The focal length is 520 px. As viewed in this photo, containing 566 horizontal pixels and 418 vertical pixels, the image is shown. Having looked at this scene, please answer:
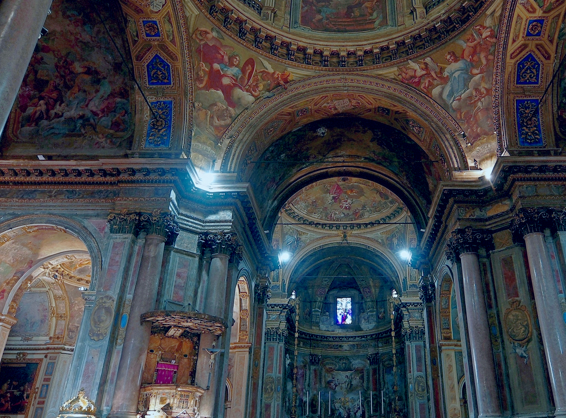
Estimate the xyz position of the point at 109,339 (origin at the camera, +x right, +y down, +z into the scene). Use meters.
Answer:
(-4.03, 3.03, 13.35)

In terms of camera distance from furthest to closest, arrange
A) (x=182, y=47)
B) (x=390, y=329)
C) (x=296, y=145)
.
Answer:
(x=390, y=329)
(x=296, y=145)
(x=182, y=47)

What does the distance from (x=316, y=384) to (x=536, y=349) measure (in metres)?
25.3

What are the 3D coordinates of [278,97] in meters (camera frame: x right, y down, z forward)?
(-0.14, -3.78, 17.53)

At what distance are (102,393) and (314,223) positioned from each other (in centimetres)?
1812

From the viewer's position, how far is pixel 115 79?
602 inches

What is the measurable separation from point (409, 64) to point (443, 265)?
23.4 feet

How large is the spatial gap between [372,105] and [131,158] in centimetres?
826

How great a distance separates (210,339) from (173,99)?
6856 millimetres

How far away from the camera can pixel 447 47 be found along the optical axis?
51.4 ft

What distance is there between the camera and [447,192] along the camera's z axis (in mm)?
15272

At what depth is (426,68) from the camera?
16437 millimetres

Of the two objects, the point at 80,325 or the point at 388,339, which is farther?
the point at 388,339

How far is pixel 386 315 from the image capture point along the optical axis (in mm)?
37196

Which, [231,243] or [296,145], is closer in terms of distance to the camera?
[231,243]

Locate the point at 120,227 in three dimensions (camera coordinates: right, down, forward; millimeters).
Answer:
(-4151, 427, 14313)

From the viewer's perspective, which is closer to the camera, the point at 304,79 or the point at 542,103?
the point at 542,103

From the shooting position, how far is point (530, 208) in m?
13.3

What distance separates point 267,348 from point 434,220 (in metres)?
14.8

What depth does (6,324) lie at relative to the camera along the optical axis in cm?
1801

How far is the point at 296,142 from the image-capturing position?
67.5ft

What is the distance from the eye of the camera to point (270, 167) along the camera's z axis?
20460mm

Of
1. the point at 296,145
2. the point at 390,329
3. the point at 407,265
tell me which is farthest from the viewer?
the point at 390,329
